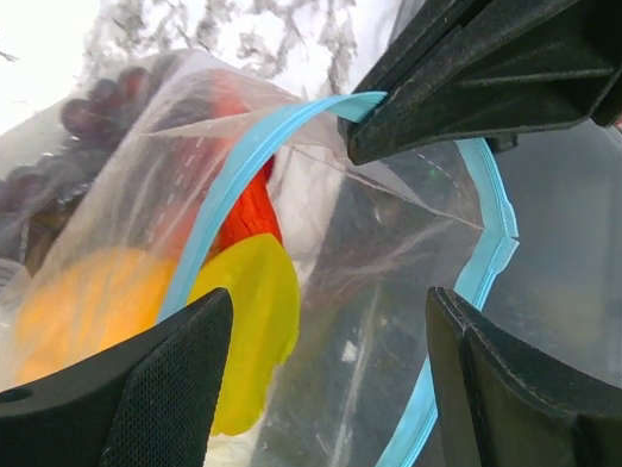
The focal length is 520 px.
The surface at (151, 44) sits 0.377 meters from the camera.
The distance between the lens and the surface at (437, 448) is 0.456 meters.
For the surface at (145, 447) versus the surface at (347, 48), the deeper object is the surface at (347, 48).
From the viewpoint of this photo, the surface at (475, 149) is 0.176 meters away.
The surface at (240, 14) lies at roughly 0.425 meters from the camera.
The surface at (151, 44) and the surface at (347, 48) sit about 0.190 meters from each other.
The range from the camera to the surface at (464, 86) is 0.144 meters.
